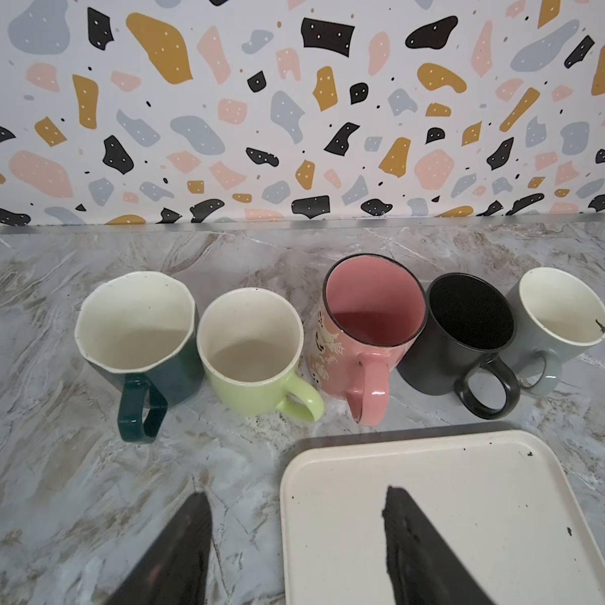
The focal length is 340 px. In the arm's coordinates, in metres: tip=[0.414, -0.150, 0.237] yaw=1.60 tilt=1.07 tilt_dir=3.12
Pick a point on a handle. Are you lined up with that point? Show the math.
Handle: at (136, 429)
Where the gripper would land if lowered straight down: (272, 552)
Offset right in the picture ≈ -0.097 m
Offset up in the picture ≈ 0.063 m
Picture right, in the arm's axes = (cos(yaw), sin(yaw)) = (cos(1.60), sin(1.60)) = (-0.029, 1.000)
Picture up, in the arm's axes = (-sin(yaw), cos(yaw)) = (-1.000, -0.029)
Move = offset right · picture right + offset up · picture up = -0.097 · (-0.029, 1.000) + 0.063 · (-1.000, -0.029) = (-0.060, -0.099) m
New position = tip + move = (0.414, -0.150) + (-0.060, -0.099) = (0.354, -0.249) m
Length of the move = √((-0.060)² + (-0.099)²) = 0.116 m
Lined up (within 0.02 m)? 0.116 ≥ 0.02, so no
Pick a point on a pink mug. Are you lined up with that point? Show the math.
Pink mug: at (372, 316)
Where the gripper would land if lowered straight down: (272, 552)
Offset right in the picture ≈ 0.092 m
Offset up in the picture ≈ 0.183 m
Picture right, in the arm's axes = (cos(yaw), sin(yaw)) = (cos(1.60), sin(1.60)) = (-0.029, 1.000)
Picture up, in the arm's axes = (-sin(yaw), cos(yaw)) = (-1.000, -0.029)
Move = offset right · picture right + offset up · picture up = 0.092 · (-0.029, 1.000) + 0.183 · (-1.000, -0.029) = (-0.186, 0.087) m
New position = tip + move = (0.414, -0.150) + (-0.186, 0.087) = (0.228, -0.063) m
Length of the move = √((-0.186)² + 0.087²) = 0.205 m
Lined up (within 0.02 m)? 0.205 ≥ 0.02, so no
